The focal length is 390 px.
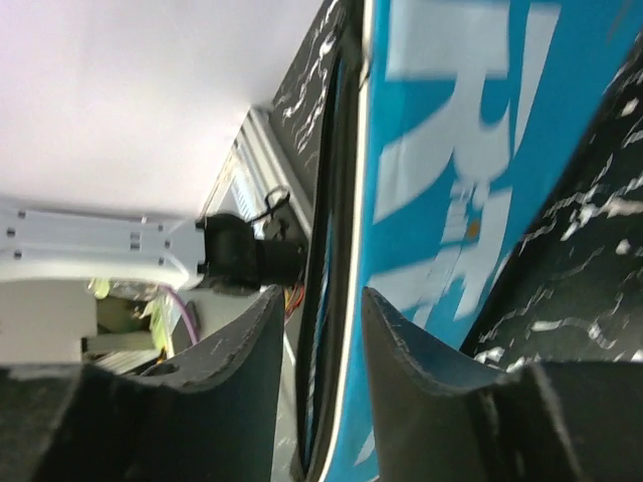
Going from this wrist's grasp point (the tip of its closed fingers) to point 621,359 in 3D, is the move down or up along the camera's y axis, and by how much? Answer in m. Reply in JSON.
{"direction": "down", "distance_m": 0.053}

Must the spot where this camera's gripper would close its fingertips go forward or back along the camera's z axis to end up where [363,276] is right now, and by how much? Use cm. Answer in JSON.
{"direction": "forward", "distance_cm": 3.4}

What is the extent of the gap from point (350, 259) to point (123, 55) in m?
0.526

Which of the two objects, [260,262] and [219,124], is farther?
[219,124]

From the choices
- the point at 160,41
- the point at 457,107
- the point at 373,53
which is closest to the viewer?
the point at 373,53

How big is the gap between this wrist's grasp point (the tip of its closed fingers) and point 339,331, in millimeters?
51

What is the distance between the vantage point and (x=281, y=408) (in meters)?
0.527

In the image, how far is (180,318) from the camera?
0.830 metres

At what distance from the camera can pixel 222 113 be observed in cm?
65.6

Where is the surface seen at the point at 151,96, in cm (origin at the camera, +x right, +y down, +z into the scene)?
(-26.3, -22.4, 58.9)

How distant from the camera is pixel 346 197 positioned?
0.168 meters

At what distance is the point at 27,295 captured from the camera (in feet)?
6.615

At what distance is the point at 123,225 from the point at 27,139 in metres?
0.346

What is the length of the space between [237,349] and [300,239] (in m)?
0.431

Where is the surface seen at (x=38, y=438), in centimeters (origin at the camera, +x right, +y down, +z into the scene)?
(-2.2, 1.5, 3.0)

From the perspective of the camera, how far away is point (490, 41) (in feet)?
0.552

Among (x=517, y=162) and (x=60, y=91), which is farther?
(x=60, y=91)

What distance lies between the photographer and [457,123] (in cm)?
17.8

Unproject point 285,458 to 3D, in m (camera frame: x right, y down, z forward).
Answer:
(-0.052, 0.278, 0.509)

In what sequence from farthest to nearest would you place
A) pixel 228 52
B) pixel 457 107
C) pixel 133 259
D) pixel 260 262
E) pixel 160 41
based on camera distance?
1. pixel 228 52
2. pixel 160 41
3. pixel 260 262
4. pixel 133 259
5. pixel 457 107

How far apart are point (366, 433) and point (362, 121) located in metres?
0.181

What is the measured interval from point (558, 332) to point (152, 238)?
35.5cm

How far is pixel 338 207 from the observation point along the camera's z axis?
171mm

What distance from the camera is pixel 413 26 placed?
144 mm

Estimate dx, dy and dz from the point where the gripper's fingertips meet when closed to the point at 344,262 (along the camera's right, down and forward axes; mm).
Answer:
(10, -11, 31)

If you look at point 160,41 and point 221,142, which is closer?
point 160,41

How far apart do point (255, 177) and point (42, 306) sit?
6.572 feet
